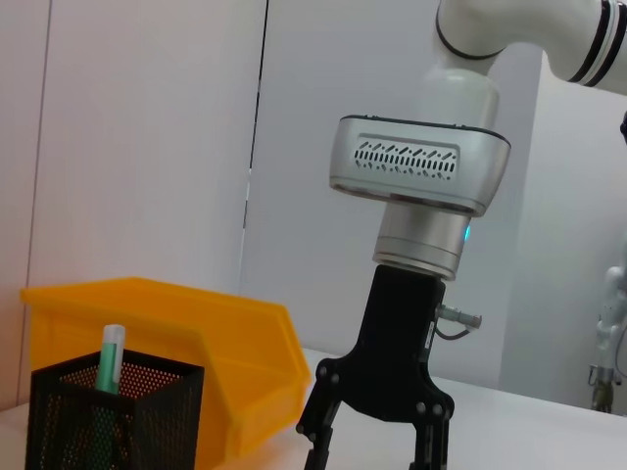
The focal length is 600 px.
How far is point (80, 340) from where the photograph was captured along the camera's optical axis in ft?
1.578

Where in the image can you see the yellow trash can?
(211, 338)

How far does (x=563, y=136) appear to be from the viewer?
2.317m

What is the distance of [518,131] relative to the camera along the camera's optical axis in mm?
804

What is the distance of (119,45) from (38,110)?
129mm

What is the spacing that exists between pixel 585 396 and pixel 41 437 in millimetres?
2409

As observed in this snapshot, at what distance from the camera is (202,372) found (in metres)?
0.368

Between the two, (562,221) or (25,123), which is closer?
(25,123)

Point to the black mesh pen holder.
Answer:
(119,416)

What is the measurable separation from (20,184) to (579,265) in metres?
2.222

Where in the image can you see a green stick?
[109,385]

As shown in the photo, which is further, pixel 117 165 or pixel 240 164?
pixel 240 164

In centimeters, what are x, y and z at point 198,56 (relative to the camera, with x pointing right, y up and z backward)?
(-13.8, 23.1, -76.1)

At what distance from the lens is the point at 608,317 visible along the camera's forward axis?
2164mm

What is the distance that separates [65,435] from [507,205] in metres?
0.644

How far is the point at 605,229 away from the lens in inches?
90.28

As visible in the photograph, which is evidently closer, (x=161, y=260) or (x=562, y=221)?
(x=161, y=260)

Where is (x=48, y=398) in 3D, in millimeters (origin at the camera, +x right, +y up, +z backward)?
(-142, -88, -331)

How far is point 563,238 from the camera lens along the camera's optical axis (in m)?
2.336

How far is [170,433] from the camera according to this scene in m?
0.346
